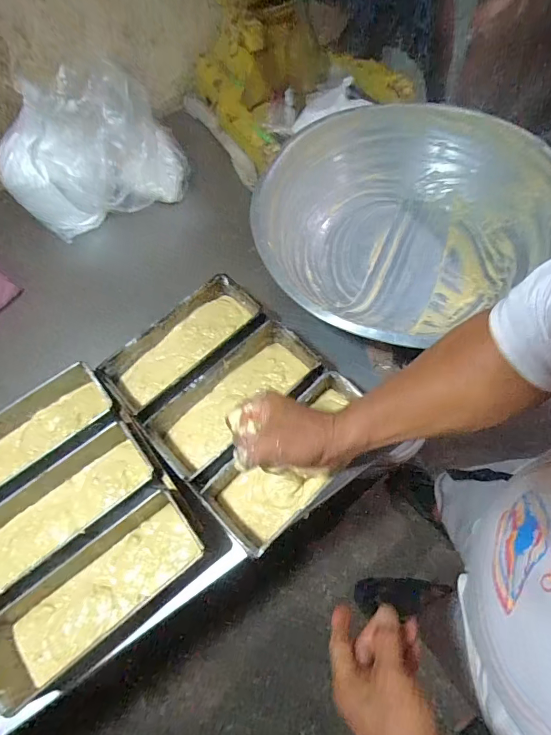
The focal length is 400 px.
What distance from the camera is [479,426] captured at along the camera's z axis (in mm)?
370

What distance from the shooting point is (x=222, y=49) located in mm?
860

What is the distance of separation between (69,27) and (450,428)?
0.966 metres

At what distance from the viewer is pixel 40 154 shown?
704 millimetres

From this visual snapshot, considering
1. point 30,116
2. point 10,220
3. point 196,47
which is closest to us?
point 30,116

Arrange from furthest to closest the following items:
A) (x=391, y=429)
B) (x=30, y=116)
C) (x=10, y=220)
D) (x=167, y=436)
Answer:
(x=10, y=220), (x=30, y=116), (x=167, y=436), (x=391, y=429)

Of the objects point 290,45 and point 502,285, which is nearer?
point 502,285

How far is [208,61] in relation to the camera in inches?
35.45

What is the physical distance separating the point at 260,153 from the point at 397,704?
81.6 centimetres

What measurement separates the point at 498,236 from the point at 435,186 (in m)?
0.157

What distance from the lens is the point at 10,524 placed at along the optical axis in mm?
534

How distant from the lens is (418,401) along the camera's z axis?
1.230 feet

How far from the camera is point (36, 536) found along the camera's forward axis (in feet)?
1.726

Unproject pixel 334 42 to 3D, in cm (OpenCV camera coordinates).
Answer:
(12.4, -66.7, 83.2)

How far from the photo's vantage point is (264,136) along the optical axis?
30.15 inches

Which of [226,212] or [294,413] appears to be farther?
[226,212]

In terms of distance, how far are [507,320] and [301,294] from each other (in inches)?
11.01

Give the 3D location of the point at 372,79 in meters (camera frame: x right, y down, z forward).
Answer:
(0.203, -0.593, 0.828)

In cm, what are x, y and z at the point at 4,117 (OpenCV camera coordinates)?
(-52.0, -48.3, 82.2)

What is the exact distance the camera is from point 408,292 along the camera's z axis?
0.674 m

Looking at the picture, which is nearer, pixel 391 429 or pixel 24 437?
pixel 391 429

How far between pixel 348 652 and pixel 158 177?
0.789 metres

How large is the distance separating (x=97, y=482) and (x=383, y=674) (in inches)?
15.99
